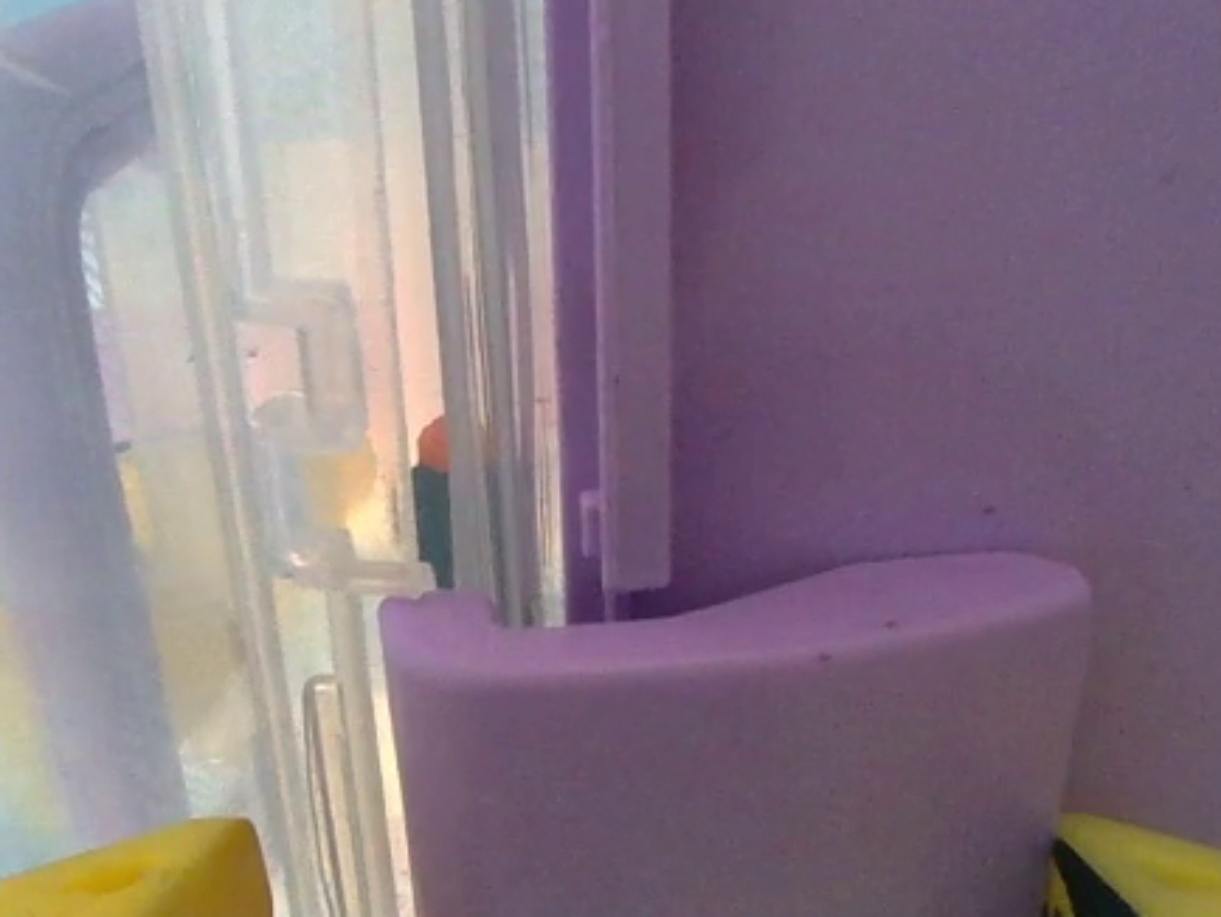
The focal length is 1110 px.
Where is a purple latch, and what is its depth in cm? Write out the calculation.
Pixel: (718, 848)
Opposite edges: (416, 882), (1052, 830)
Apparent size = √((1052 − 416)² + (882 − 830)²) = 638 px
Real size ≈ 4.8 cm
Distance = focal length × real size ÷ apparent size = 1110 × 4.8 ÷ 638 = 8.4 cm
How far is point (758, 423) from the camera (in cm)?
7.8
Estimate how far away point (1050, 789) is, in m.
0.08
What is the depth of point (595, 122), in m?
0.07
